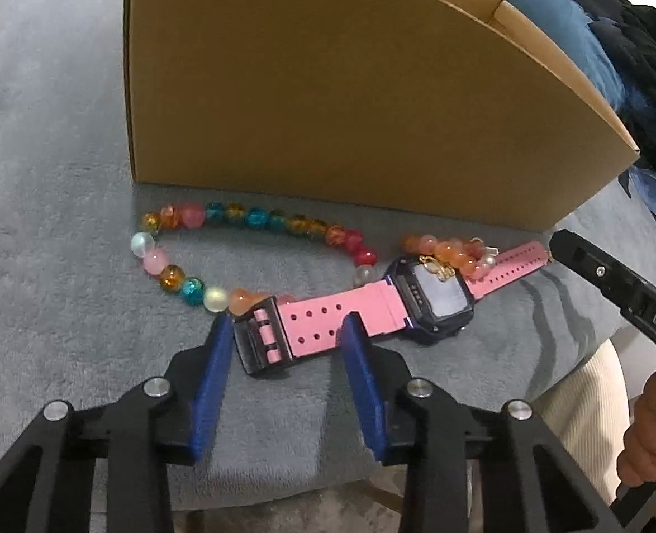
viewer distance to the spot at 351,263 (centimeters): 15.8
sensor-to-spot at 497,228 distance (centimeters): 22.1
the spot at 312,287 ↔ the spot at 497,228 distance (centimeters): 15.2
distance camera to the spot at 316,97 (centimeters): 10.8
